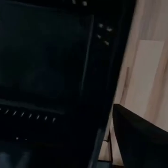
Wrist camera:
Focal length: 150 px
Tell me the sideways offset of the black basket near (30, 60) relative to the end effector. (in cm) 9.0 cm left
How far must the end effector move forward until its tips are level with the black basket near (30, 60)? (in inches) approx. 4.4 in
